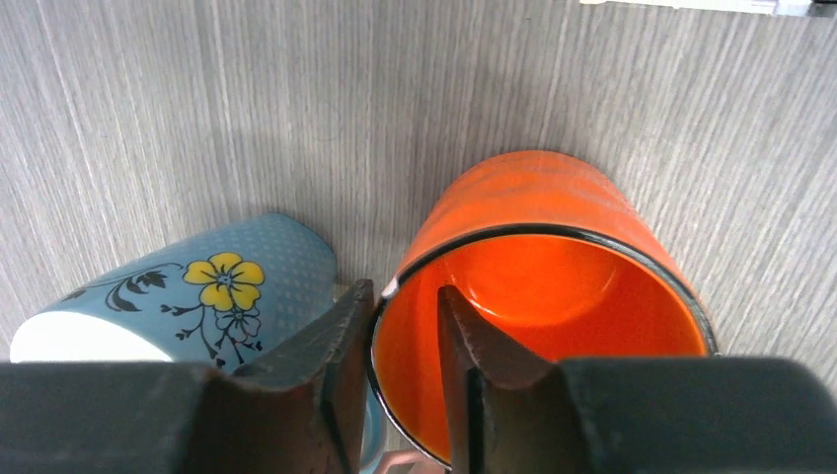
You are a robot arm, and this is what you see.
the cup at 204,303 left-right relation to gripper ... left
the orange mug at 594,261 ahead of fingertips along the gripper's axis ... 23 mm
the orange mug at 594,261 left/right of gripper ... right
